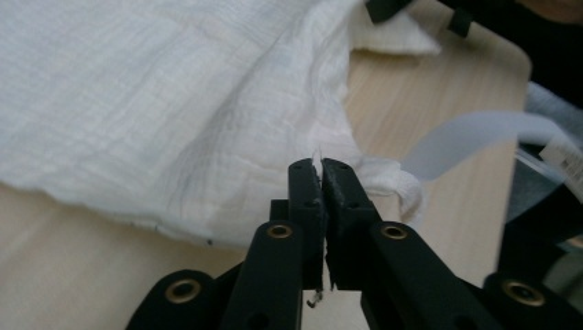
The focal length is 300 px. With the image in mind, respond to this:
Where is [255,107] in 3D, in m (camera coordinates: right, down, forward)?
(-0.021, -0.034, 0.176)

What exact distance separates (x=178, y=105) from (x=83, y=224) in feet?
0.286

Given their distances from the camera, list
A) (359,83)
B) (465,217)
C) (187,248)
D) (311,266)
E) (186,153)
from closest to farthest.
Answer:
(311,266) → (187,248) → (186,153) → (465,217) → (359,83)

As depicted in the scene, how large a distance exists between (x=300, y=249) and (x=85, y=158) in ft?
0.498

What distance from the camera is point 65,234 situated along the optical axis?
0.476 ft

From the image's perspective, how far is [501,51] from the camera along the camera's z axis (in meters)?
0.300

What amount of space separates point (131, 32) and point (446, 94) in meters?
0.252

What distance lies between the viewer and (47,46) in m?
0.191

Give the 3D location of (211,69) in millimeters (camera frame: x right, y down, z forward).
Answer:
(-57, -68, 211)

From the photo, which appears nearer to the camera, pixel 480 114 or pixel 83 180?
pixel 83 180

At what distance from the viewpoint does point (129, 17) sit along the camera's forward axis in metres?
0.218

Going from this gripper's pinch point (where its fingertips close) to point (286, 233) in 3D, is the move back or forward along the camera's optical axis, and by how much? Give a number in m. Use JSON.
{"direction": "back", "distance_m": 0.041}

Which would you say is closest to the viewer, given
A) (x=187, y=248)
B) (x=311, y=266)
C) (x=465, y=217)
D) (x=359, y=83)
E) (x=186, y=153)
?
(x=311, y=266)

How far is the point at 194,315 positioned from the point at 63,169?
14.7cm

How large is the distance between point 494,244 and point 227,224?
175mm

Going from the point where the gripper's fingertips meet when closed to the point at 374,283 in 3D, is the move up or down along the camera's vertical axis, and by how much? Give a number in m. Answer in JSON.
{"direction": "down", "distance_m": 0.021}

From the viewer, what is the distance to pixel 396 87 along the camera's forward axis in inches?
9.60

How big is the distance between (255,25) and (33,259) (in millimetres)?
210

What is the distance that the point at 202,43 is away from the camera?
22.1 centimetres

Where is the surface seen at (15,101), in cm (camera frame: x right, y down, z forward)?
(-15.8, -3.7, 17.0)

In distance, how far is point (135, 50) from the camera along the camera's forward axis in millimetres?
205

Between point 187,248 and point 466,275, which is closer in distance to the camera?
point 187,248

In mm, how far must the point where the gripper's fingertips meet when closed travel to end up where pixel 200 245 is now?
72

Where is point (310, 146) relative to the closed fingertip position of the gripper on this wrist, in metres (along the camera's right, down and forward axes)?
(0.002, -0.019, 0.076)

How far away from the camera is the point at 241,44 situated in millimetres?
229

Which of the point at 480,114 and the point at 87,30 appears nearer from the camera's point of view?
the point at 87,30

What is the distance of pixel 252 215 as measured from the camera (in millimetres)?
144
